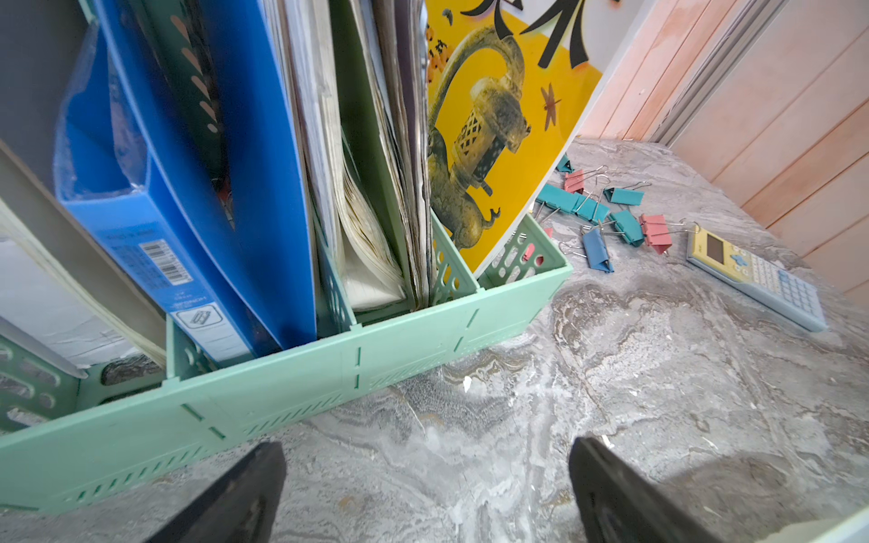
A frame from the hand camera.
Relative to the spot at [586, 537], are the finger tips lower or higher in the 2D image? Higher
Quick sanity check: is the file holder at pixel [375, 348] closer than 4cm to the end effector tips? Nope
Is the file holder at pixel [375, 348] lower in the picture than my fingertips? Nope
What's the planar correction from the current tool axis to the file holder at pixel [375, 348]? 2.9cm to the left, 2.4cm down
